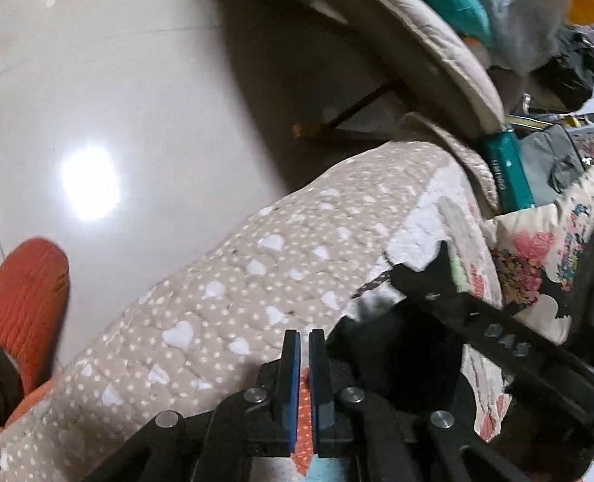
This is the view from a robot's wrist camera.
- point (397, 73) depth from viewpoint: 418 mm.
- point (91, 378) distance from point (465, 96): 568 mm.
- point (266, 100) depth estimate: 655 mm.
- which farther point (433, 221) vs point (465, 96): Point (465, 96).
- point (91, 378) range from camera: 113 mm.
